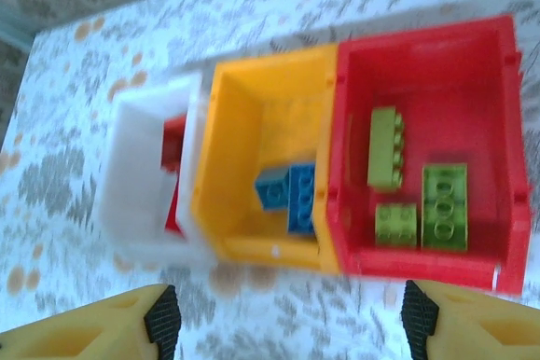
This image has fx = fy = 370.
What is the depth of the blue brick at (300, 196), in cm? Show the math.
Real size ≈ 6.1 cm
Opposite edges: (300, 164), (300, 232)
Size in pixels = 232 - 164 = 68 px
Distance from the camera = focal length × real size / size in pixels = 370 × 6.1 / 68 = 33.2 cm
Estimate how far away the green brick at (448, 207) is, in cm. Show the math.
Real size ≈ 3.1 cm
Opposite edges: (422, 207), (466, 207)
Size in pixels = 466 - 422 = 44 px
Distance from the camera = focal length × real size / size in pixels = 370 × 3.1 / 44 = 26.1 cm
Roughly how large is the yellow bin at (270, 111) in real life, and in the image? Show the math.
Real size ≈ 18.0 cm
Opposite edges: (263, 56), (265, 263)
Size in pixels = √((265 - 263)² + (263 - 56)²) = 207 px
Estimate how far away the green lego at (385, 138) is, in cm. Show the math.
Real size ≈ 6.8 cm
Opposite edges: (384, 189), (386, 107)
Size in pixels = √((386 - 384)² + (189 - 107)²) = 82 px
Distance from the camera = focal length × real size / size in pixels = 370 × 6.8 / 82 = 30.7 cm
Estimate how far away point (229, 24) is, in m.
0.460
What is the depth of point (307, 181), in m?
0.330
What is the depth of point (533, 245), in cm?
26.1
